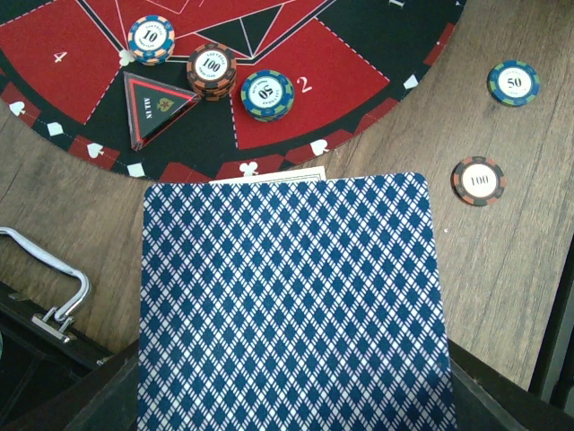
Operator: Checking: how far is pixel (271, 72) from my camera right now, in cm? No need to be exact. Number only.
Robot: 28
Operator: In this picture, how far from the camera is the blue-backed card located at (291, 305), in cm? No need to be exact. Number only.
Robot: 7
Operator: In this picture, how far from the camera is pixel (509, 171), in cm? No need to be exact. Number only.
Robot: 28
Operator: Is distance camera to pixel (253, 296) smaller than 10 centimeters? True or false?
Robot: true
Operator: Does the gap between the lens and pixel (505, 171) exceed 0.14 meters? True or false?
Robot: true
